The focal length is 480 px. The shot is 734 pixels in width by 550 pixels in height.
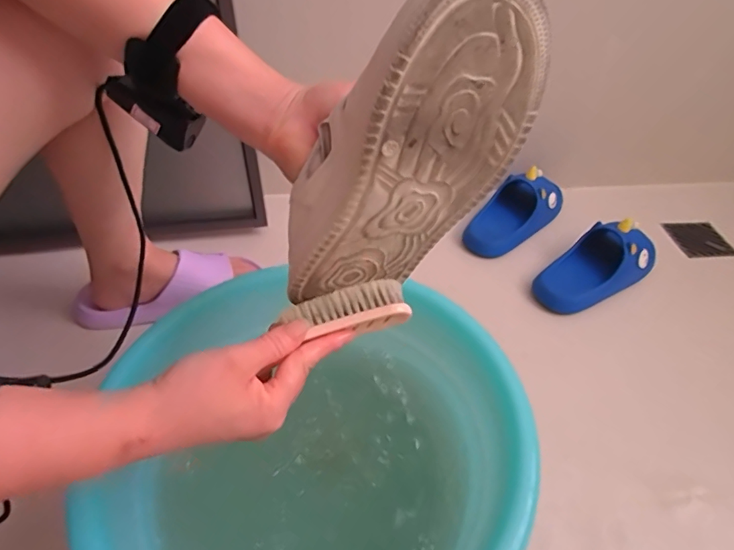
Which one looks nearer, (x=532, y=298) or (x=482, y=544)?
(x=482, y=544)

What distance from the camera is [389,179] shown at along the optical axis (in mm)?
293

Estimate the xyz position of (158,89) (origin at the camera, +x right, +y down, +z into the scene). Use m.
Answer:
(-0.148, -0.132, 0.342)

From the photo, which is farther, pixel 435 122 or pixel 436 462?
pixel 436 462

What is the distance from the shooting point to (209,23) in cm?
33.8

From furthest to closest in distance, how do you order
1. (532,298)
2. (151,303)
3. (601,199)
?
(601,199), (532,298), (151,303)

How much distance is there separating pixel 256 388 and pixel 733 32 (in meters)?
1.27

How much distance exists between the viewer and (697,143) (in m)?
1.26

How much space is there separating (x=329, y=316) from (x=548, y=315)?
0.46m

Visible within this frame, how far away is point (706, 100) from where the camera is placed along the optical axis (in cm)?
117.0

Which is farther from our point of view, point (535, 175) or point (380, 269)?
point (535, 175)

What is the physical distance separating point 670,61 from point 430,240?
115.5cm

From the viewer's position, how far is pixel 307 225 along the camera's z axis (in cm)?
35.0

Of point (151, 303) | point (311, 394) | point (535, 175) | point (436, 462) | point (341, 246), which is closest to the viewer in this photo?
point (341, 246)

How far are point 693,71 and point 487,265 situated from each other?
82.5cm

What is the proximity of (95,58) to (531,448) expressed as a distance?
0.47 meters

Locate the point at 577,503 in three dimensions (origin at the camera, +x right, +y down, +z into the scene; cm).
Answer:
(22.5, 24.5, 51.0)

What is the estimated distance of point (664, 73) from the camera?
45.98 inches

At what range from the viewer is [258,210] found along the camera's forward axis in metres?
0.78

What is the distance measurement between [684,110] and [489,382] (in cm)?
116.2

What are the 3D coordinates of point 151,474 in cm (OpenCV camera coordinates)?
(-18.8, 17.4, 42.0)

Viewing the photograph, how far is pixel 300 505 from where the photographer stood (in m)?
0.44

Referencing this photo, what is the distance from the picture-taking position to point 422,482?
0.46 metres
